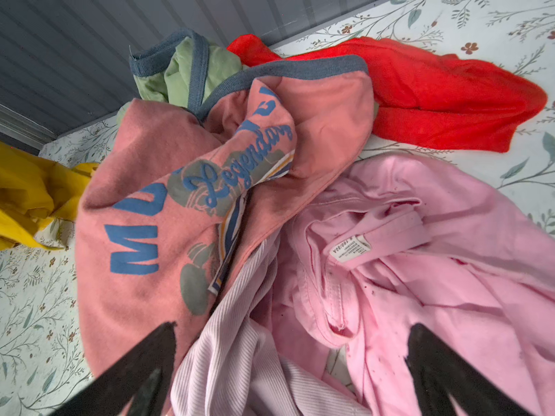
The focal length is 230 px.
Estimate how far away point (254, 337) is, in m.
0.17
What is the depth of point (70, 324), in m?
0.36
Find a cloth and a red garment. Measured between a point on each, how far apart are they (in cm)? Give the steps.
Cloth: at (25, 191), depth ≈ 39.3 cm
Red garment: at (451, 103), depth ≈ 22.8 cm
Difference in the image plane ≈ 60.9 cm
Depth difference = 39.3 − 22.8 = 16.5 cm
Straight-line distance = √(difference in the image plane² + depth difference²) = √(60.9² + 16.5²) = 63.1 cm
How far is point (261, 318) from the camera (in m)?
0.22
